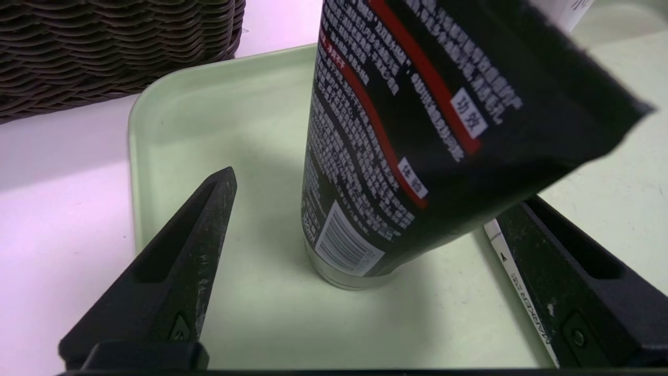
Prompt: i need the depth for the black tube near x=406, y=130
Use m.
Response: roughly 0.063 meters

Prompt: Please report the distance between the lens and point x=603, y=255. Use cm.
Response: roughly 8.0 centimeters

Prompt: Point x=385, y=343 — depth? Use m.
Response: roughly 0.138 meters

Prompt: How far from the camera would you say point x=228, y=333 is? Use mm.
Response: roughly 138 millimeters

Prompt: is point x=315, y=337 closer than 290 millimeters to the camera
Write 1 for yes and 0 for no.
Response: 1

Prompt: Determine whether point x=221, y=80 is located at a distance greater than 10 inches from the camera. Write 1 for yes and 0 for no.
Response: 0

